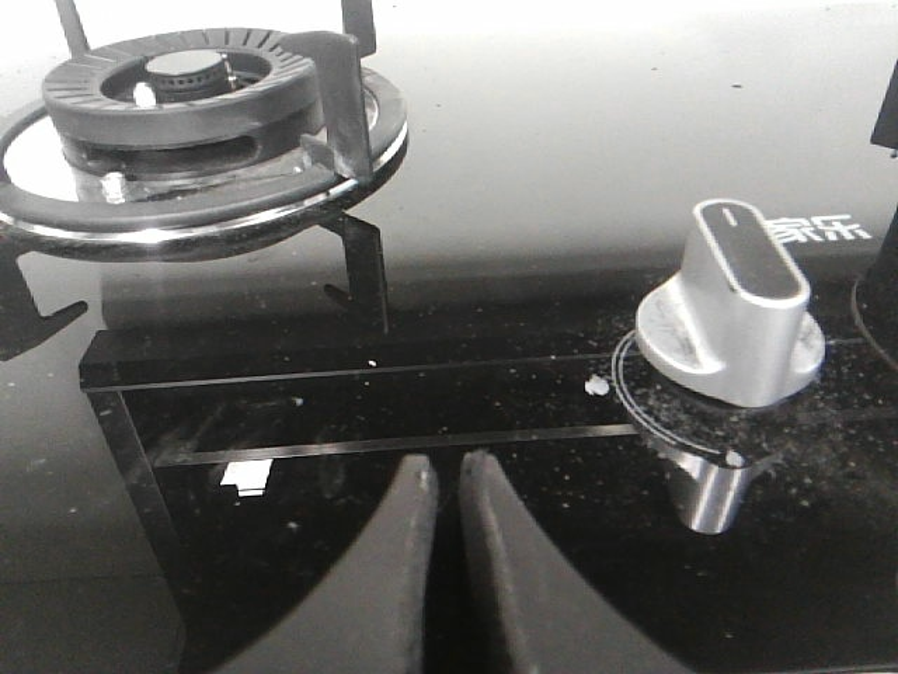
Find: distance between gripper tips and the silver knob. Use centimeters. Number only. 7.3
